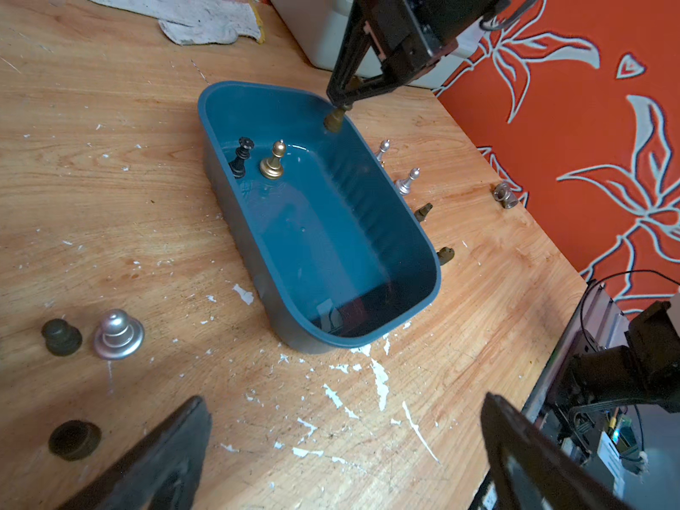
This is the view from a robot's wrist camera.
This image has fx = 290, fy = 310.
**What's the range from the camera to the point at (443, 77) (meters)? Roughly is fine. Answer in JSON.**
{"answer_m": 0.68}

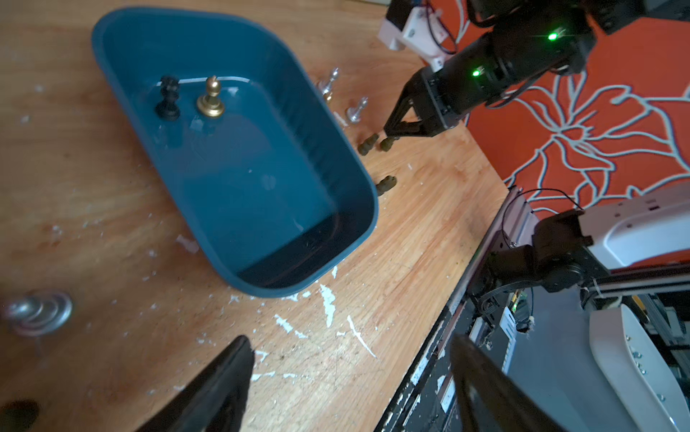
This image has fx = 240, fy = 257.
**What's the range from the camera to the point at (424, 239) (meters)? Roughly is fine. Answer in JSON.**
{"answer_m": 0.37}

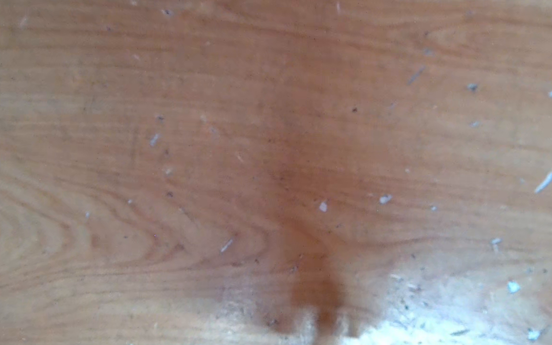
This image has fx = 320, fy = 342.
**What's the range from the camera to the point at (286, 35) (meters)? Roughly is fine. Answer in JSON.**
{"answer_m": 0.09}

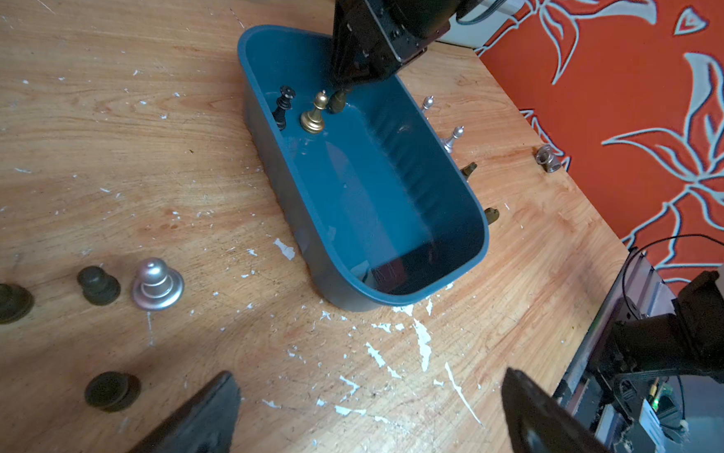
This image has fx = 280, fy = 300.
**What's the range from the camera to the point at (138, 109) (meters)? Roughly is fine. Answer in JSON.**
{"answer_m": 0.22}

